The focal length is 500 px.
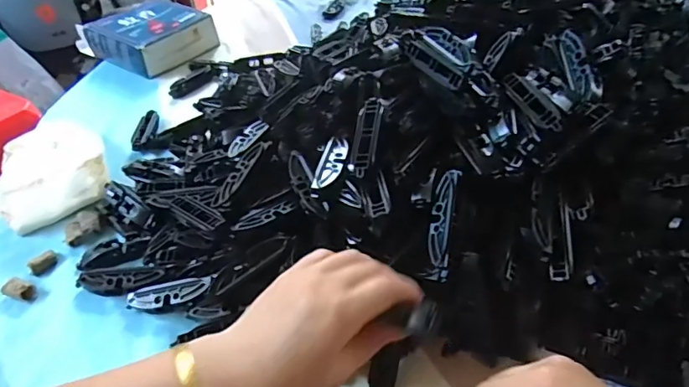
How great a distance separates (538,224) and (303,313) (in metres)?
0.199

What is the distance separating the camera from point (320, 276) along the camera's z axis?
0.296 m

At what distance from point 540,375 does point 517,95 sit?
0.241 m

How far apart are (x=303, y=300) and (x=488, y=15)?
1.155ft

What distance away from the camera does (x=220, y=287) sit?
0.381 metres

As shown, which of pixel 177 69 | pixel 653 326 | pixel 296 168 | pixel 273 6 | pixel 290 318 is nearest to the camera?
pixel 290 318

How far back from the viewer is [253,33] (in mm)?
816

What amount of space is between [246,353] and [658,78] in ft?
1.322

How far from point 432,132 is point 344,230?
0.112m

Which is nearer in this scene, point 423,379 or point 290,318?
point 290,318

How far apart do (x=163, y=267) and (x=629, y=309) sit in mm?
368

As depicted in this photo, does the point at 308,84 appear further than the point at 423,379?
Yes

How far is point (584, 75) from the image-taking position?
0.410 meters

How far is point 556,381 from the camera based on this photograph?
0.269m

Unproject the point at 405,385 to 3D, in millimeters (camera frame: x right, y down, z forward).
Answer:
(43, 137, 354)

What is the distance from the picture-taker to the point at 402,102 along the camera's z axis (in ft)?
1.379

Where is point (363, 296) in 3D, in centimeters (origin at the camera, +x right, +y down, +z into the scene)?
(1.1, 5.8, 28.3)

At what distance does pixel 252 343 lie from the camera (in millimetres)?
280

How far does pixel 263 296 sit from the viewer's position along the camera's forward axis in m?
0.308

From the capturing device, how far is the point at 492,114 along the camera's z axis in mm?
402

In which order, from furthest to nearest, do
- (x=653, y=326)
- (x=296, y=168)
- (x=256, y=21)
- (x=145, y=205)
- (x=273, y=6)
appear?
(x=273, y=6) → (x=256, y=21) → (x=145, y=205) → (x=296, y=168) → (x=653, y=326)

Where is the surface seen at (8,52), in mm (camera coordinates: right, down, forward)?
(-1323, -557, 1965)

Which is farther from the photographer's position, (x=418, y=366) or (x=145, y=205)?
(x=145, y=205)
